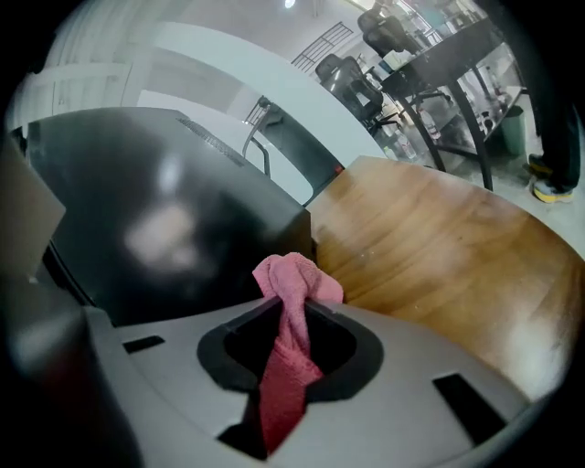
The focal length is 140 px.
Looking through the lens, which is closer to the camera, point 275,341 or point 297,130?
point 275,341

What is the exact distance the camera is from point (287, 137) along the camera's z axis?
1019mm

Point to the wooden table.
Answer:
[430,239]

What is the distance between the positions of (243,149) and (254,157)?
13.9 centimetres

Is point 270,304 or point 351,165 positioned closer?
point 270,304

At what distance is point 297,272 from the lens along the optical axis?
0.338 feet

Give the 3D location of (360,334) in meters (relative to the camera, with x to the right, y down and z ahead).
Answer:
(0.036, 0.053, 0.056)

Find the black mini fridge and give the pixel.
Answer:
[164,228]

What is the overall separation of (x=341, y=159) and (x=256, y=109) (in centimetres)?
667.6

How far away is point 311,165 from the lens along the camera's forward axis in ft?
3.683

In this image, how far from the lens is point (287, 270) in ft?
0.342

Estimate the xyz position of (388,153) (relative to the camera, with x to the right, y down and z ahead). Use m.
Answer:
(0.680, -0.536, 0.758)

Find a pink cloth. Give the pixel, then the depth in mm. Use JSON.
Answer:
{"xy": [294, 277], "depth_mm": 101}

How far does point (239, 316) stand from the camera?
71 mm

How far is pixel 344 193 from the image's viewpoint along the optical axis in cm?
31.5

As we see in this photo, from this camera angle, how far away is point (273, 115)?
0.921 metres

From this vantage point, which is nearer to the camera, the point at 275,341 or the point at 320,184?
the point at 275,341

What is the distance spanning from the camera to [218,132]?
67.60 inches

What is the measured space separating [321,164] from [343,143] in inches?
18.60

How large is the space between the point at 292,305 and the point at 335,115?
81.6 cm
